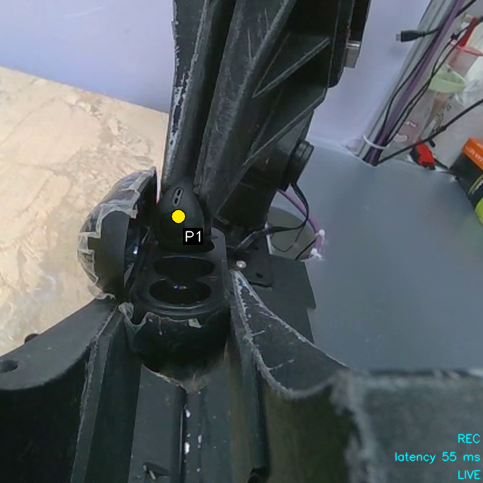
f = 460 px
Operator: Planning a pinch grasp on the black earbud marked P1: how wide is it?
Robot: 1.6 cm
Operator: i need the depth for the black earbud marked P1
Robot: 13.4 cm
